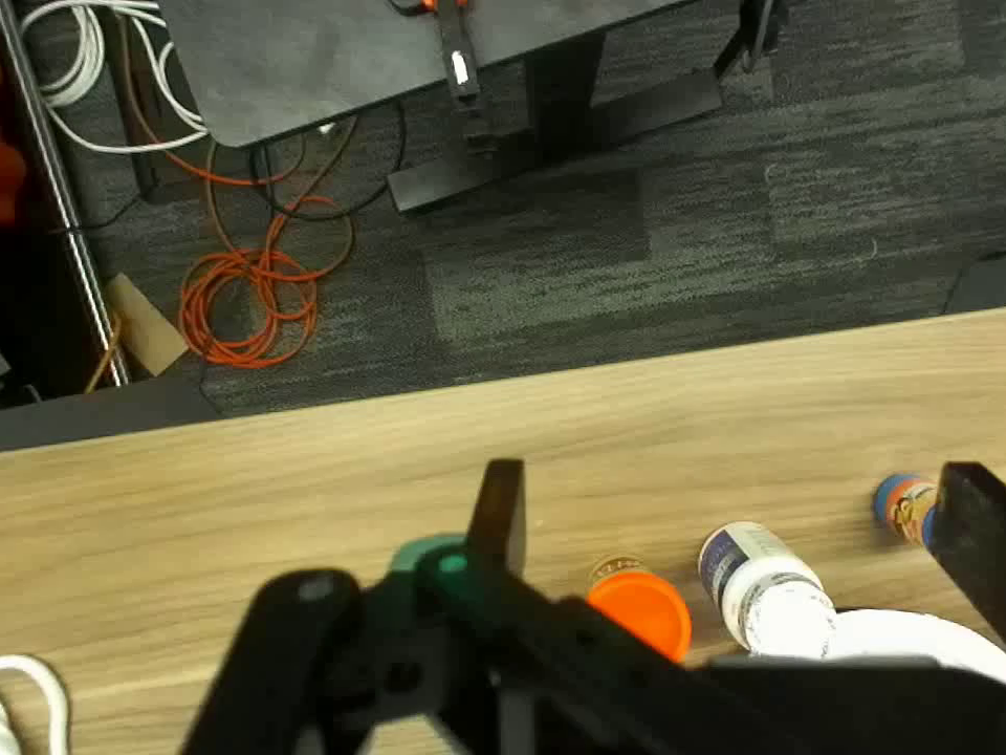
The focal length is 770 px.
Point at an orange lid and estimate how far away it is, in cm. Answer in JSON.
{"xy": [633, 596], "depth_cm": 34.2}
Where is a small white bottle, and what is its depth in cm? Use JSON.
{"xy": [764, 585], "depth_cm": 32.9}
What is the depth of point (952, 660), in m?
0.394
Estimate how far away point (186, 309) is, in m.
1.431
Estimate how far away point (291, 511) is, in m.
0.388
